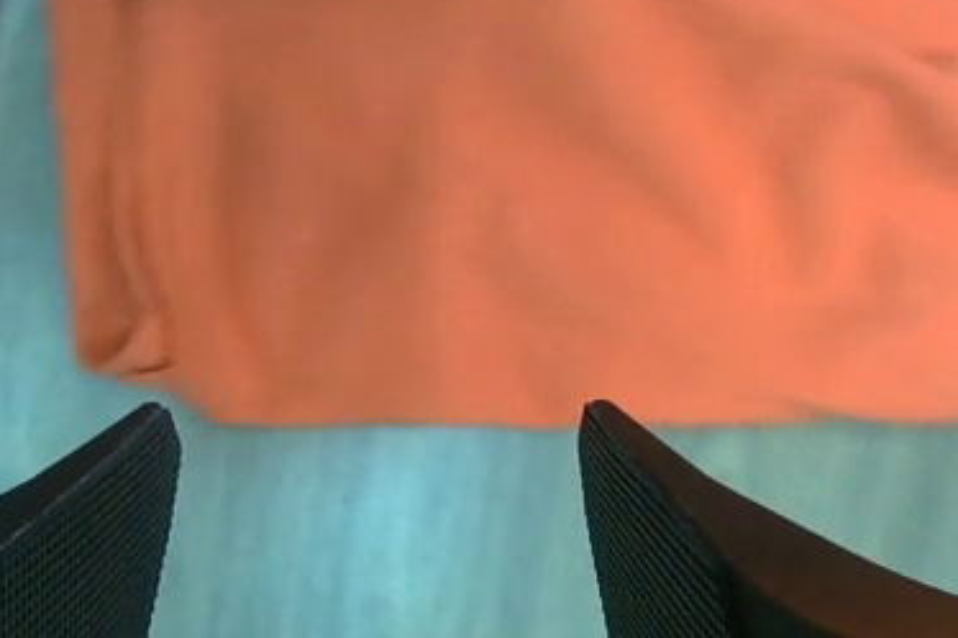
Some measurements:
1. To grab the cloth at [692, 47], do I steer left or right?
Right.
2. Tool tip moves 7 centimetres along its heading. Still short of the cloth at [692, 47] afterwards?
Yes.
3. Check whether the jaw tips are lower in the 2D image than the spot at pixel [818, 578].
No.
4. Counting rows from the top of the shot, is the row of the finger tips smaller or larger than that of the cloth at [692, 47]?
Larger.
